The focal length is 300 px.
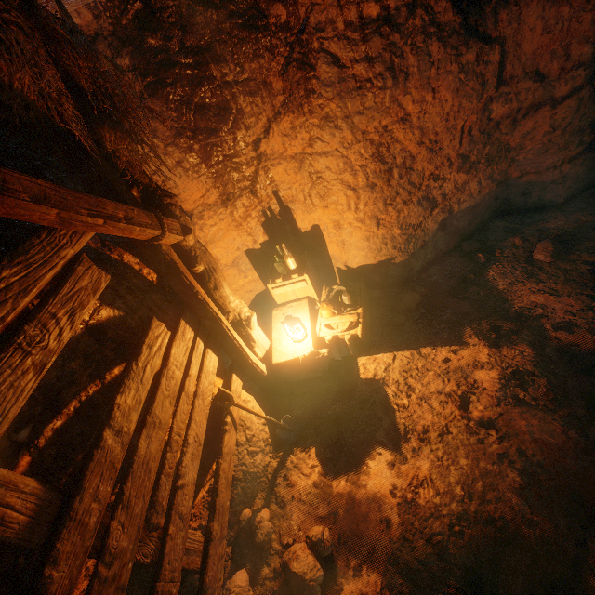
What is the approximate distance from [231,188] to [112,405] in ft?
11.0

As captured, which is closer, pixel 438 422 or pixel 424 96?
pixel 438 422

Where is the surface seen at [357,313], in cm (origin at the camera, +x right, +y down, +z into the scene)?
(83, 23, 413)

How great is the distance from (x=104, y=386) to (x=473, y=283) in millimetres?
4834

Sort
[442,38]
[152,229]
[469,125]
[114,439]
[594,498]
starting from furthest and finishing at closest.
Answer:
[469,125] → [442,38] → [594,498] → [152,229] → [114,439]

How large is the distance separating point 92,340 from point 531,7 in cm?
532

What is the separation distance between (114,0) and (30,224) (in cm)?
254

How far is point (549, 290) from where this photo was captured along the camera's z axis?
404cm

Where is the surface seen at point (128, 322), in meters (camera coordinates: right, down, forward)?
(-1.49, 0.22, 2.62)

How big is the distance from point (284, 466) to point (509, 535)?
221 cm

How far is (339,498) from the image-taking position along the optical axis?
10.3 ft

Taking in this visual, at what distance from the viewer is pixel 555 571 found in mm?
2311

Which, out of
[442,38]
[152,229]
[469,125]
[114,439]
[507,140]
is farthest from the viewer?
[507,140]

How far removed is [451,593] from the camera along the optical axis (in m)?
2.43

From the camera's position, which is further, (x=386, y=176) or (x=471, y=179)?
(x=471, y=179)

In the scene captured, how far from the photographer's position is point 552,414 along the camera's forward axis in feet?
9.68

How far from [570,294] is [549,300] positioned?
0.25 metres

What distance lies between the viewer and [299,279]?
4.50 m

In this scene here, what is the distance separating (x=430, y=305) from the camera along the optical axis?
4.43 m

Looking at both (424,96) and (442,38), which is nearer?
(442,38)

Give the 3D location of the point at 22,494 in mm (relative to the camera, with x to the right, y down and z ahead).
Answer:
(-1306, 935, 1414)

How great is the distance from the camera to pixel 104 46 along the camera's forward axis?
324 cm

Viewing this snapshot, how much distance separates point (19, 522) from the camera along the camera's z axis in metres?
1.37
